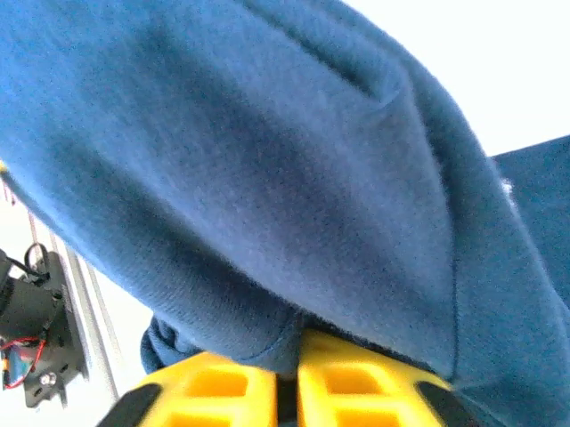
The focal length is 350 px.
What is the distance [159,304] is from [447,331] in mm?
55

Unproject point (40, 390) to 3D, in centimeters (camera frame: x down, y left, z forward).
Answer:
(18.6, 25.3, 36.6)

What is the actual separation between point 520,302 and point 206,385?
65 millimetres

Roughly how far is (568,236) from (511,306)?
0.192 m

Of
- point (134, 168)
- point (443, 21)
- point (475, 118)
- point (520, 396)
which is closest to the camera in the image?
point (134, 168)

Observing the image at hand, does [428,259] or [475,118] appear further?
[475,118]

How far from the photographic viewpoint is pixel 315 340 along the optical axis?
3.17 inches

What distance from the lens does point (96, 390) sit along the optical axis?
340 millimetres

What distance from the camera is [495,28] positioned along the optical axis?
37.7cm

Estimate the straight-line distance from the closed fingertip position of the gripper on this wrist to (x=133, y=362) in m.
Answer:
0.308

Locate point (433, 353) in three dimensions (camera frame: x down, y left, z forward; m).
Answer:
(0.027, -0.030, 0.068)

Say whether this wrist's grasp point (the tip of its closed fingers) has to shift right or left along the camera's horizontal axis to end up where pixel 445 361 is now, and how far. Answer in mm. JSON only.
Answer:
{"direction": "right", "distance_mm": 32}

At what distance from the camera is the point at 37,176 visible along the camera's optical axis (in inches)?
1.93

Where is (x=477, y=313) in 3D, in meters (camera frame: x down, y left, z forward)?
(0.020, -0.040, 0.070)

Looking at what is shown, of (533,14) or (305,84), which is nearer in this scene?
(305,84)

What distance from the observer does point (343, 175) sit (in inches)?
2.26

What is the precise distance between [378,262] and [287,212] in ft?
0.063

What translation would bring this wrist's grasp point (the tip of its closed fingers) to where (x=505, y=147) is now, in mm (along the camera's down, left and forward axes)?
(-94, -195, 211)

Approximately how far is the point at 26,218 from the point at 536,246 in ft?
2.201

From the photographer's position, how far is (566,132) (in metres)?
0.288

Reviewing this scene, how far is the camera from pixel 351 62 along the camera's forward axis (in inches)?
2.33

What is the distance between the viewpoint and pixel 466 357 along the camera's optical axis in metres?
0.071

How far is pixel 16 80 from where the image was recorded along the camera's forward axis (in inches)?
1.83

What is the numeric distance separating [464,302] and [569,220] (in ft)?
0.676

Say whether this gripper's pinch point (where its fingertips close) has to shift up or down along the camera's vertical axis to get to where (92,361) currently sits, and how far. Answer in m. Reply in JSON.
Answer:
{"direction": "down", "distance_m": 0.118}

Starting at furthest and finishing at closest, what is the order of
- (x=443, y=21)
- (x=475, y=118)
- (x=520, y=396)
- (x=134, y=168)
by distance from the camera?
1. (x=443, y=21)
2. (x=475, y=118)
3. (x=520, y=396)
4. (x=134, y=168)

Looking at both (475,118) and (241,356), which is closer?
(241,356)
